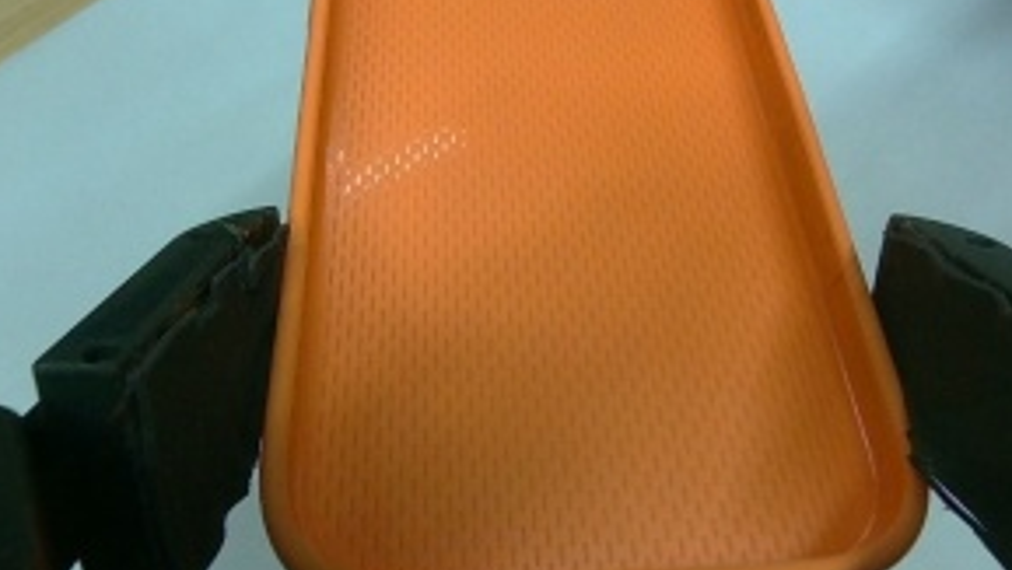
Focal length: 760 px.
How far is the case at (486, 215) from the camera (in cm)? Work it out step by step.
Real size ≈ 6.9 cm
Edge pixels: (292, 215), (842, 215)
Size in pixels = 842 − 292 = 550 px
Depth = focal length × real size ÷ size in pixels = 760 × 6.9 ÷ 550 = 9.5 cm
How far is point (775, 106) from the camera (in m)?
0.11
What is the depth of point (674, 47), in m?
0.12
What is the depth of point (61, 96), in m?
0.31
